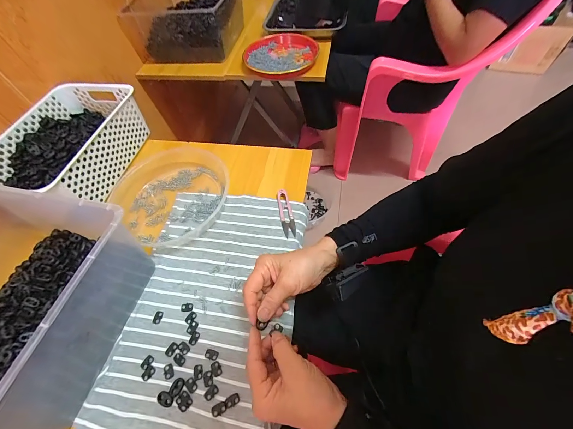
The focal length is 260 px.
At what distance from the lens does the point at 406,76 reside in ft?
2.479

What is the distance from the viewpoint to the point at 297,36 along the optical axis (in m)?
0.820

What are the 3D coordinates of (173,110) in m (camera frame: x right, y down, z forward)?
(-0.540, -0.496, 1.242)

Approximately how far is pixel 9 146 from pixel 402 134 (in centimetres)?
118.4

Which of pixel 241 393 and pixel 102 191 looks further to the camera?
pixel 102 191

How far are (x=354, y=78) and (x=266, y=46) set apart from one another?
0.312 m

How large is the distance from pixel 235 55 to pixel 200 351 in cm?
82.0

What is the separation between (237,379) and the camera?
1.146ft

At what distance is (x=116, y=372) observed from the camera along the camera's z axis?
0.364 metres

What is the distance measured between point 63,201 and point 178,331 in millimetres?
305

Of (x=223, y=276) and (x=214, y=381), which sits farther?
(x=223, y=276)

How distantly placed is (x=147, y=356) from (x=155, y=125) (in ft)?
3.012

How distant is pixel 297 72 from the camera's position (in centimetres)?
73.5

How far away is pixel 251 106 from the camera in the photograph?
3.476 feet

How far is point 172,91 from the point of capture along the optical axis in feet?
3.725

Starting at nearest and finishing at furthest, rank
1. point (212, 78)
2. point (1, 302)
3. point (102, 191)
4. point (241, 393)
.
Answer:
point (241, 393) → point (1, 302) → point (102, 191) → point (212, 78)

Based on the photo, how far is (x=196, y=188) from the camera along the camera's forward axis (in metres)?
0.536

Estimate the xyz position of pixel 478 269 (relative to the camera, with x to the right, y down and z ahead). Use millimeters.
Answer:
(291, 83, 393)

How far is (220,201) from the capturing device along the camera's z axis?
507 mm

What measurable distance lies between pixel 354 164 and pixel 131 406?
109.7cm

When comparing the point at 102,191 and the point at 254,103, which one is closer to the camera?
the point at 102,191

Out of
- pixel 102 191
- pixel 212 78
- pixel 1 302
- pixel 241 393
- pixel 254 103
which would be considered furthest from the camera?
pixel 254 103

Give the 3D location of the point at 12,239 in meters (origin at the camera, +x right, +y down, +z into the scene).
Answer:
(-0.510, 0.046, 0.483)
